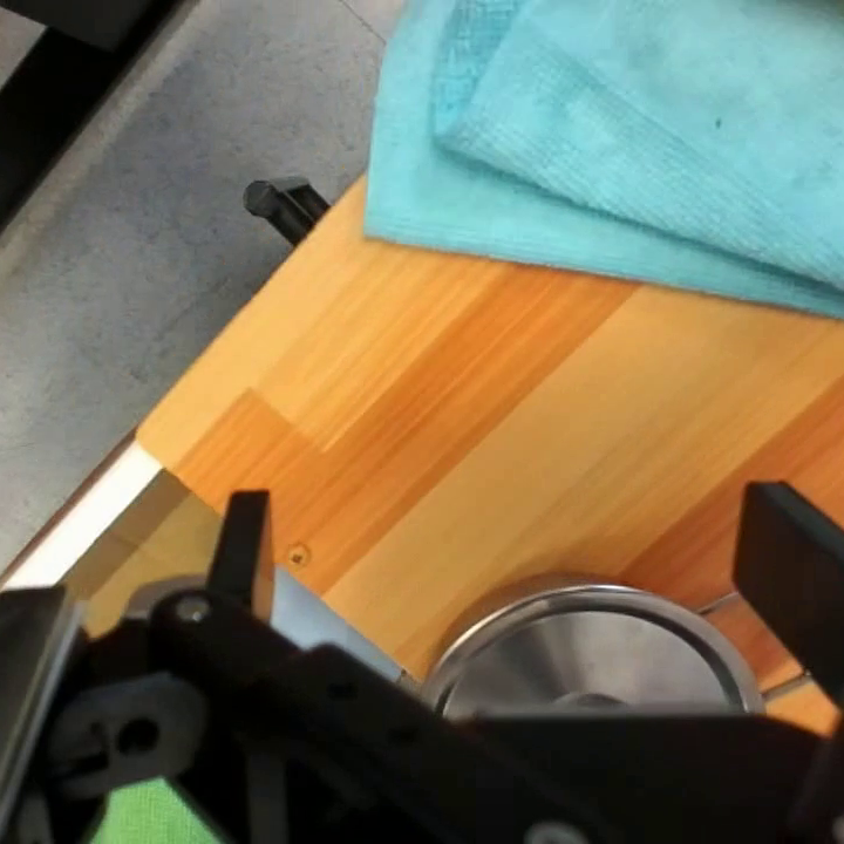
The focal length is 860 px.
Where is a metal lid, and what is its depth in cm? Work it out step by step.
Position in the image: (590, 642)
Endpoints: (446, 652), (732, 646)
Size in the image = sqrt((732 - 446)**2 + (652 - 646)**2) = 286 px
True size ~ 8.0 cm
Depth = focal length * true size / size in the image = 860 * 8.0 / 286 = 24.1 cm
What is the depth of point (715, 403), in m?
0.25
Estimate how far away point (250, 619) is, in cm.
10.9
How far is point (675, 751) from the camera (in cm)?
8.6
